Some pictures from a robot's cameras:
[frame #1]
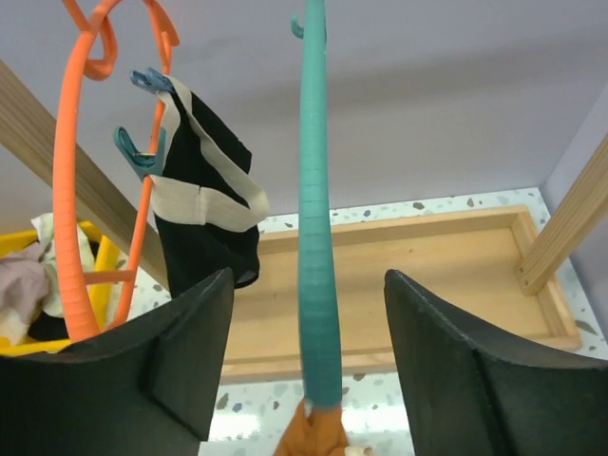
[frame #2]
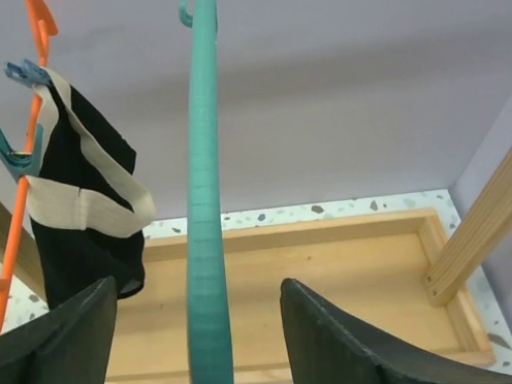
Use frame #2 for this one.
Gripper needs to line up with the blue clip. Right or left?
Left.
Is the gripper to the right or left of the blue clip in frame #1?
Right.
